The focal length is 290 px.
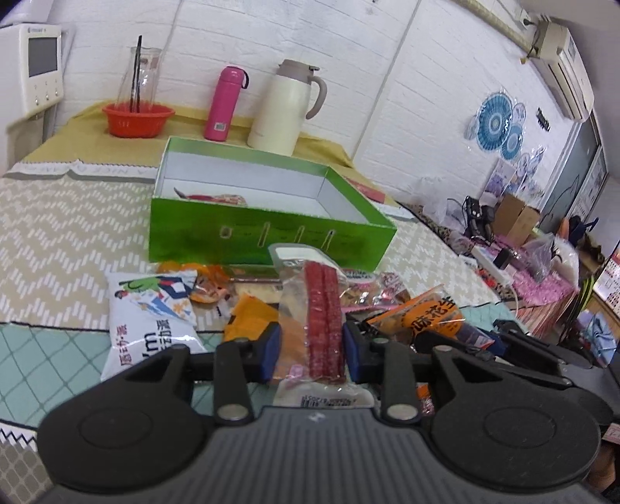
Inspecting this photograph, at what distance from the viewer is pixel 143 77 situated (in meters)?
0.457

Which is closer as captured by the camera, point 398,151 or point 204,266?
point 204,266

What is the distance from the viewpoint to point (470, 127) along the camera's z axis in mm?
1055

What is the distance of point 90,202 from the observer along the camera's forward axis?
27.4cm

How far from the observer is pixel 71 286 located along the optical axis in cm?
17.8

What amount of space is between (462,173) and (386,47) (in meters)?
0.717

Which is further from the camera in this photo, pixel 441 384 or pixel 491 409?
pixel 441 384

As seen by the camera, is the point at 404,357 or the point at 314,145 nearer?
the point at 404,357

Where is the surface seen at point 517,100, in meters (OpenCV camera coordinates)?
(1.009, -0.804, 1.051)

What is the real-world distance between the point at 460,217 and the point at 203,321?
44.18 inches

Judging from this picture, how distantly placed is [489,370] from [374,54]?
3.124ft

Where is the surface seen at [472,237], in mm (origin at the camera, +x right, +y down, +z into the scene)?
(641, -84, 1089)

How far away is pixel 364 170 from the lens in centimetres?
99.9

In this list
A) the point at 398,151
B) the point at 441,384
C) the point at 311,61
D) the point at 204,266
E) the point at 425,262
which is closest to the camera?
the point at 441,384

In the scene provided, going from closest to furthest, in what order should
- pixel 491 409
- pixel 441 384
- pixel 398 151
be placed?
pixel 491 409, pixel 441 384, pixel 398 151

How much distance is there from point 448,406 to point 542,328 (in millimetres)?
1697

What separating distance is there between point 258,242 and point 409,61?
899mm

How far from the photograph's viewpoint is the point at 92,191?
292 millimetres

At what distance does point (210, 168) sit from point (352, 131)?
2.031 feet

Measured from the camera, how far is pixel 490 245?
110.0cm

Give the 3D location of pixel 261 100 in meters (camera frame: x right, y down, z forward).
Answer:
(-0.153, -0.412, 0.670)

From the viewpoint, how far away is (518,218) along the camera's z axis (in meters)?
1.300

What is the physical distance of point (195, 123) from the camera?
2.195 feet
